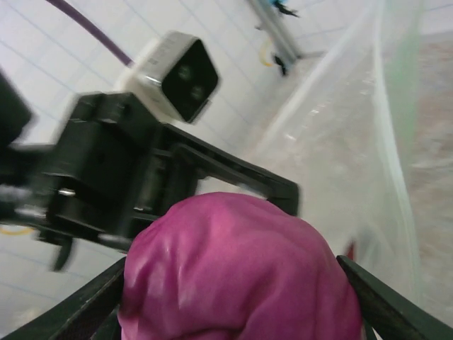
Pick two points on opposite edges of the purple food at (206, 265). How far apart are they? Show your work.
Physical size ≈ 6.2 cm
Edges: (124, 265), (340, 265)
Size in the image = 340 - 124 = 216 px
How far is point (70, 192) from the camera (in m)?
0.11
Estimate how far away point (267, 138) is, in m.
0.65
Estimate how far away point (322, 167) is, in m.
0.49
